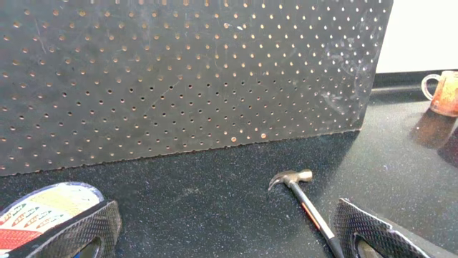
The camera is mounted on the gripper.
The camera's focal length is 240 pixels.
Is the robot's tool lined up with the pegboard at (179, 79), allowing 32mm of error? No
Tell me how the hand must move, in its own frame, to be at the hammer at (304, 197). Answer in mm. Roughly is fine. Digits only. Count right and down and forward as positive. 90, 130, 139
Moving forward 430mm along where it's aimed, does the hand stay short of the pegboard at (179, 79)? No
